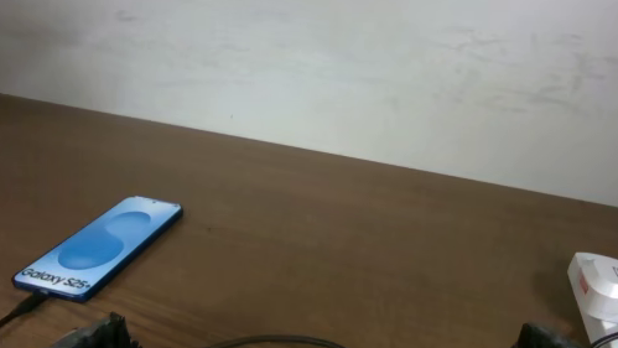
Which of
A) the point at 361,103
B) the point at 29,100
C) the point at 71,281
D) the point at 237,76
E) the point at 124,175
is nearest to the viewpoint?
the point at 71,281

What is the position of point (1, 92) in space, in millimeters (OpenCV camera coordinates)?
(-628, -167, 852)

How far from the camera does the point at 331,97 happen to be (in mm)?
620

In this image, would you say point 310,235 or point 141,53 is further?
point 141,53

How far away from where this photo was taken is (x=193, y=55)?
66.9 centimetres

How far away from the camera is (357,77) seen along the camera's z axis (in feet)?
1.951

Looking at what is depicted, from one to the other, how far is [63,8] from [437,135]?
665 mm

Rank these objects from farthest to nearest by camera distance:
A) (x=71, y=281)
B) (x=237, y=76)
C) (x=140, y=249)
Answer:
(x=237, y=76) > (x=140, y=249) > (x=71, y=281)

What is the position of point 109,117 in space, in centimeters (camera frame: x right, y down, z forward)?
(-36.7, -10.4, 76.0)

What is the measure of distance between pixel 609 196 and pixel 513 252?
0.231m

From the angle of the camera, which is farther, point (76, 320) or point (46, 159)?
point (46, 159)

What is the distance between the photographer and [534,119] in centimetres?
53.5

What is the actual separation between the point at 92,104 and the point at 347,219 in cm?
58.3

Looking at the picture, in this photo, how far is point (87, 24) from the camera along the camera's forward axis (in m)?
0.714

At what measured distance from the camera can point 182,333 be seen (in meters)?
0.311

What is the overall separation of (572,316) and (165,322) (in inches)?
13.94

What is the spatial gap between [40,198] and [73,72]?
37.3 cm

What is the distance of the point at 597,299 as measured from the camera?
30.7cm

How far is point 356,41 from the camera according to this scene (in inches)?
22.62

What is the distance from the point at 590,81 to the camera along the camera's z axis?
1.624ft

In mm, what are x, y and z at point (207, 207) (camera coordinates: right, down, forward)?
(-121, 41, 488)

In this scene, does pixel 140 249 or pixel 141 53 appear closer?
pixel 140 249

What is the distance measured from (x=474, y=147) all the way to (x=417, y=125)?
8.8cm
